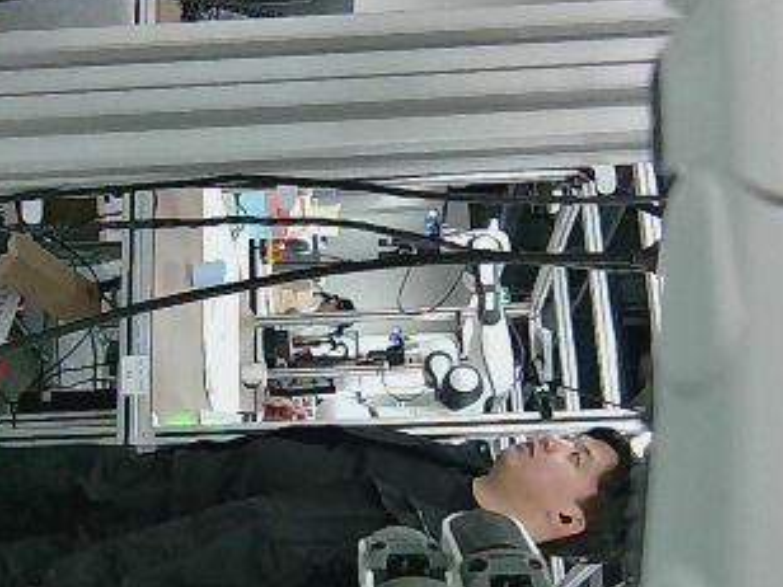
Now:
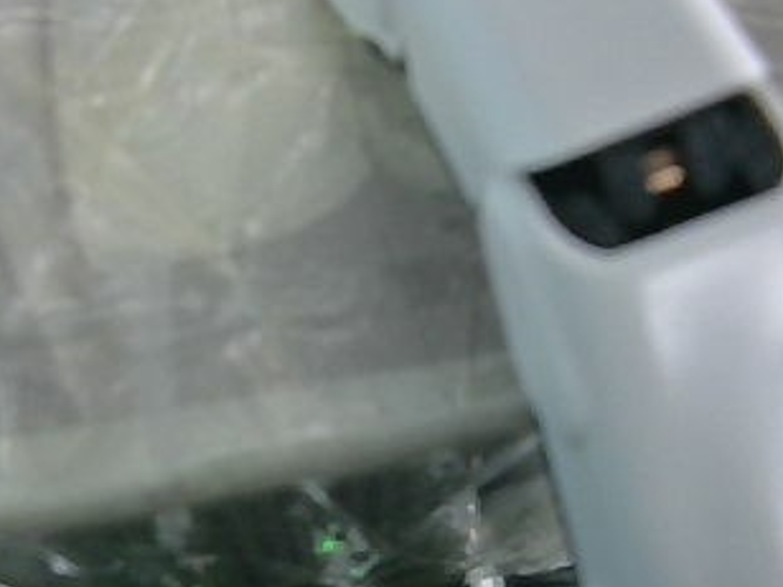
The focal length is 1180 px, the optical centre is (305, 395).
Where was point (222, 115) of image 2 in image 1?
out of view
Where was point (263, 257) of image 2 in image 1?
out of view
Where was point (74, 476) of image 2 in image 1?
out of view
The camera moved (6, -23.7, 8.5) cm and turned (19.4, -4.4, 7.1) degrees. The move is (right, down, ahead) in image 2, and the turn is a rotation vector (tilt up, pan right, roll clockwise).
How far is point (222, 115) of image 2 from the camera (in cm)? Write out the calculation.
Same point in image 1: out of view, so can't triangulate
Depth ≈ 8.7 cm
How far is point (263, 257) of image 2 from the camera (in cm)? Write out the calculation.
Same point in image 1: out of view, so can't triangulate
Depth ≈ 8.4 cm
